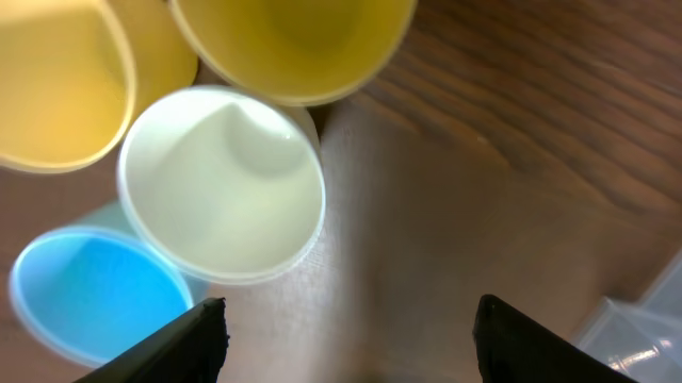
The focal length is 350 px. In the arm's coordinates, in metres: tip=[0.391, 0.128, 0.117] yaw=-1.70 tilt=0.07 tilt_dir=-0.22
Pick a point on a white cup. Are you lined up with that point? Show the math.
White cup: at (221, 181)
Where the gripper would land: (341, 169)
Error right in the picture ≈ -0.065 m
Error up in the picture ≈ 0.002 m
Picture right, in the arm's axes = (cos(yaw), sin(yaw)) = (cos(-1.70), sin(-1.70)) = (-0.129, -0.992)
Picture up, in the arm's axes = (-sin(yaw), cos(yaw)) = (0.992, -0.129)
Move = error right * picture right + error up * picture up = -0.065 * (-0.129, -0.992) + 0.002 * (0.992, -0.129) = (0.010, 0.064) m
Target = tip + move = (0.391, 0.128) + (0.010, 0.064) = (0.401, 0.192) m
Length of the move = sqrt(0.010^2 + 0.064^2) = 0.065 m
Lined up (within 0.02 m)? 0.065 >= 0.02, so no
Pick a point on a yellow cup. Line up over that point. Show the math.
Yellow cup: at (98, 54)
Where the gripper would land: (341, 169)
Error right in the picture ≈ -0.130 m
Error up in the picture ≈ 0.066 m
Picture right, in the arm's axes = (cos(yaw), sin(yaw)) = (cos(-1.70), sin(-1.70)) = (-0.129, -0.992)
Picture up, in the arm's axes = (-sin(yaw), cos(yaw)) = (0.992, -0.129)
Move = error right * picture right + error up * picture up = -0.130 * (-0.129, -0.992) + 0.066 * (0.992, -0.129) = (0.082, 0.120) m
Target = tip + move = (0.391, 0.128) + (0.082, 0.120) = (0.473, 0.248) m
Length of the move = sqrt(0.082^2 + 0.120^2) = 0.145 m
Lined up before moving (within 0.02 m)? 0.145 >= 0.02, so no
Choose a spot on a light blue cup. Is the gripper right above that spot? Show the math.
Light blue cup: at (98, 293)
Where the gripper would land: (341, 169)
Error right in the picture ≈ -0.127 m
Error up in the picture ≈ -0.051 m
Picture right, in the arm's axes = (cos(yaw), sin(yaw)) = (cos(-1.70), sin(-1.70)) = (-0.129, -0.992)
Picture up, in the arm's axes = (-sin(yaw), cos(yaw)) = (0.992, -0.129)
Move = error right * picture right + error up * picture up = -0.127 * (-0.129, -0.992) + (-0.051) * (0.992, -0.129) = (-0.034, 0.133) m
Target = tip + move = (0.391, 0.128) + (-0.034, 0.133) = (0.357, 0.261) m
Length of the move = sqrt((-0.034)^2 + 0.133^2) = 0.137 m
Lined up (within 0.02 m)? 0.137 >= 0.02, so no
